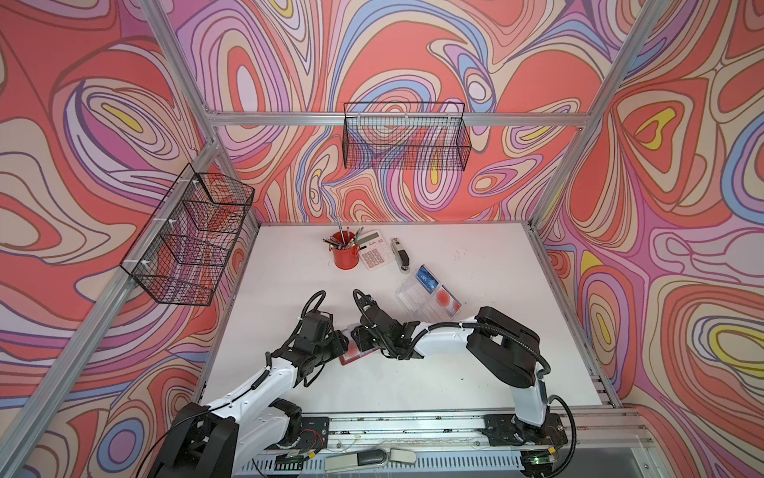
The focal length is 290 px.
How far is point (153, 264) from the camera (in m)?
0.672
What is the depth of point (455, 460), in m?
0.711
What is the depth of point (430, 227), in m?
1.264
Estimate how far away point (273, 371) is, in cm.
56.3
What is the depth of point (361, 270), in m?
1.095
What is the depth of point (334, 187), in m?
1.149
